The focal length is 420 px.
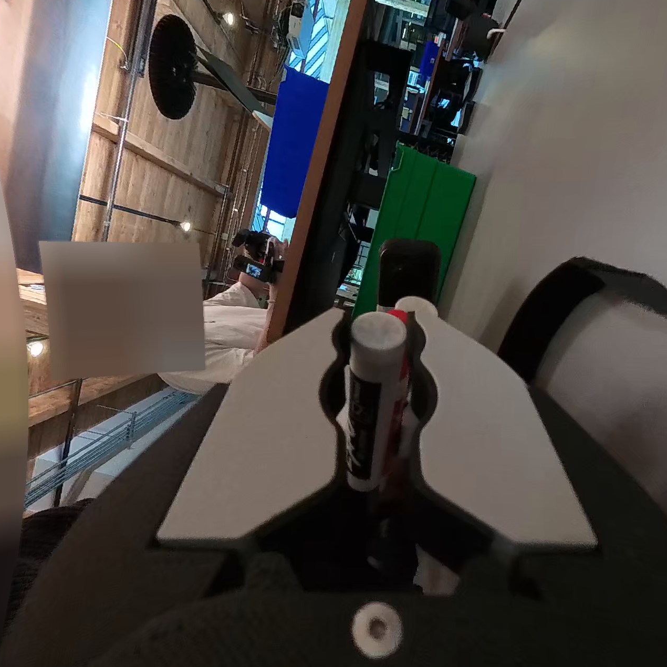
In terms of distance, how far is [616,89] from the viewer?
192 mm

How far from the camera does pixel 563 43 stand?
29.6 centimetres

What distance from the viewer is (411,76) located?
4.757m

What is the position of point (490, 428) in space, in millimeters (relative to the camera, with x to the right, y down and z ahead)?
(32, 19, 82)

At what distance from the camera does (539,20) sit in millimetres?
388

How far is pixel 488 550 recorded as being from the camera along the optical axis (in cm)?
6.3

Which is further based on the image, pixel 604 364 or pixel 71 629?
pixel 604 364

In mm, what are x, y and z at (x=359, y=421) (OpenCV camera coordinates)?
(10, 32, 151)

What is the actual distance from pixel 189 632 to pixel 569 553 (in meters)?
0.053

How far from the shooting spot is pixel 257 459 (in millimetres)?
79

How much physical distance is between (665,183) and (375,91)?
3.947 ft

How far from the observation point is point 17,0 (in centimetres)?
234.7

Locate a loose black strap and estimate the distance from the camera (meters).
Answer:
[548,303], 0.177 meters

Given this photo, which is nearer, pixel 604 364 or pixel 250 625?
pixel 250 625

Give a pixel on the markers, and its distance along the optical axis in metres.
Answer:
(370,395), 0.143 metres

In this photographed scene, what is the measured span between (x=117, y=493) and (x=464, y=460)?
0.060 m

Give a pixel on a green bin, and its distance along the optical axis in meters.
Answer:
(422, 226), 0.507 meters

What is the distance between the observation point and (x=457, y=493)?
2.73 inches
